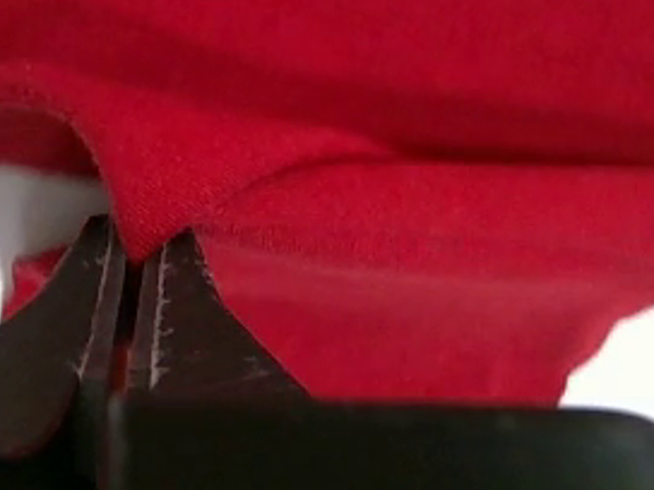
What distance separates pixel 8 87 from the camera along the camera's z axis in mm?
180

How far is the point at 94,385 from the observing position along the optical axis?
84mm

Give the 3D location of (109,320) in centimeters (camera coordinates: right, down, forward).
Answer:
(-2.3, 0.8, 10.0)

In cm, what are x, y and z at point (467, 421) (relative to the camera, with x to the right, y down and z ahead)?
(0.5, 0.6, 3.6)

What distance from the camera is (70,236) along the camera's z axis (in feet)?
0.734

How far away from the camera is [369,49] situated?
0.773 ft

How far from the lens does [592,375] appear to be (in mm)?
339

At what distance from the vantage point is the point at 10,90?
18.0 cm

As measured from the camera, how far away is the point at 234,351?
0.093m

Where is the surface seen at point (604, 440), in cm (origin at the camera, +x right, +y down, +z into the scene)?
(1.0, 0.7, 3.7)

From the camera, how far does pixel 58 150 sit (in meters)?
0.207

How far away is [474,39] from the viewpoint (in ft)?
0.817
